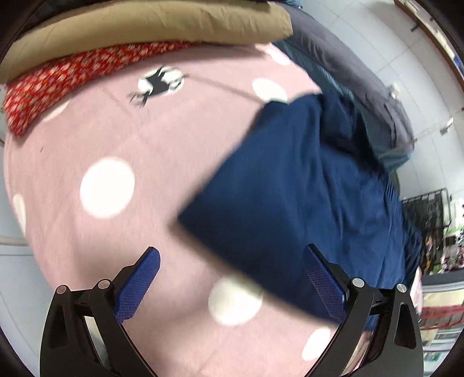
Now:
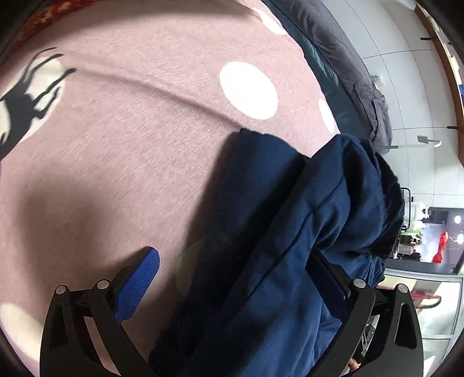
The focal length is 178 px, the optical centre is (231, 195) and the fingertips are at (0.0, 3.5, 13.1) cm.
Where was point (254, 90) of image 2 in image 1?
[271, 91]
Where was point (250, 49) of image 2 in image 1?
[267, 72]
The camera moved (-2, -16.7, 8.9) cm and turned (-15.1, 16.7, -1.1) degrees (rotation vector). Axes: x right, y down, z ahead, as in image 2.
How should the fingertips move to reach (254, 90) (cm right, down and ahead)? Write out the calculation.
In image 1: (271, 91)
Lens distortion: too large to triangulate
Depth ≈ 14.9 cm
Right of the camera ≈ 2.2 cm
Down from the camera ≈ -10.0 cm
Offset = (right, down, depth) - fingertips = (2.2, -10.0, 14.9) - (0.0, 3.5, 13.1) = (2.2, -13.5, 1.8) cm
If I closed now, would that point be between the fingertips? no
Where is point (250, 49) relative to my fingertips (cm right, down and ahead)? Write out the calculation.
In image 1: (267, 72)
Lens distortion: too large to triangulate
Depth ≈ 14.6 cm
Right of the camera ≈ 2.1 cm
Down from the camera ≈ -16.0 cm
Offset = (right, down, depth) - fingertips = (2.1, -16.0, 14.6) - (0.0, 3.5, 13.1) = (2.1, -19.5, 1.5) cm
If I closed now, would that point be between the fingertips? no
